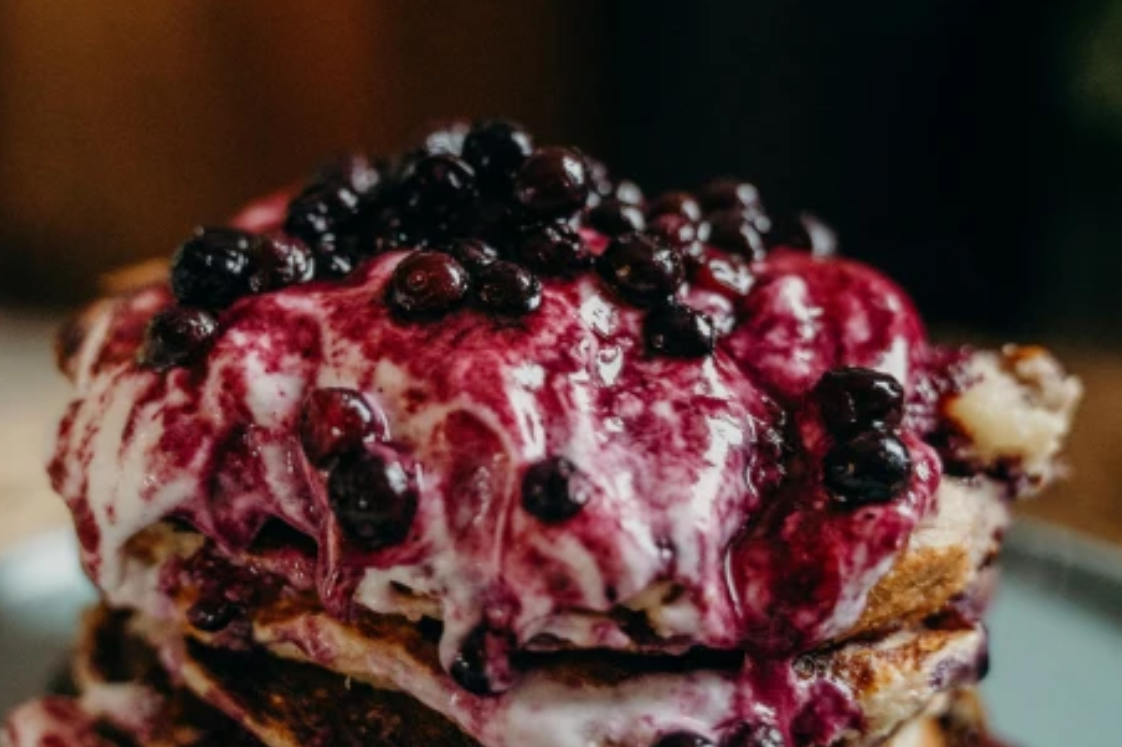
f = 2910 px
Question: wondering how long the cluster of blueberries at column 485, row 241 is
a. 1.9 inches b. 6.7 inches c. 2.9 inches d. 4.4 inches
Answer: c

Question: How far would I have to move to get from the cluster of blueberries at column 485, row 241 to the whipped cream at column 492, row 423 in a straight line?
a. 1.3 inches b. 0.8 inches c. 3.4 inches d. 2.1 inches
Answer: a

Question: What does the whipped cream at column 492, row 423 measure lengthwise?
a. 3.7 inches b. 1.9 inches
Answer: a

Question: How far is the whipped cream at column 492, row 423 from where the picture was taken?
a. 25.0 inches b. 52.1 inches c. 12.0 inches
Answer: c

